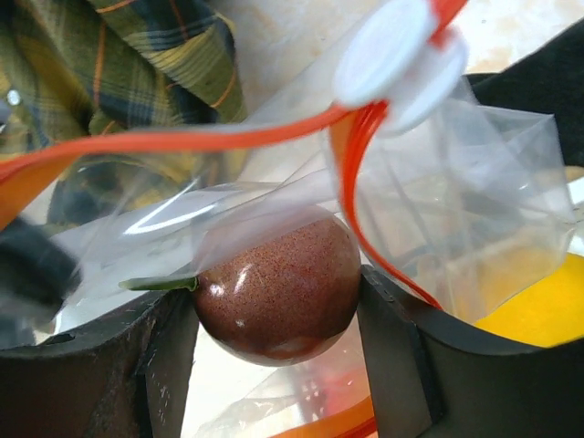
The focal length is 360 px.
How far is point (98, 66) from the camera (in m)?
0.235
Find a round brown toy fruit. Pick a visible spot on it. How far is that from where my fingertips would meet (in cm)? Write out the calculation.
Where the fingertips would meet: pixel (282, 270), depth ≈ 14.9 cm
Round brown toy fruit: pixel (274, 274), depth ≈ 10.8 cm
Forward = object depth − fingertip depth = 10.8 − 14.9 = -4.1 cm
Right of the fingertips ≈ -0.2 cm
Down from the fingertips ≈ -0.4 cm
Total distance = √(forward² + right² + down²) = √((-4.1)² + (-0.2)² + (-0.4)²) = 4.1 cm
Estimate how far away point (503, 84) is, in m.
0.188
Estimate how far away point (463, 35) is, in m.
0.306
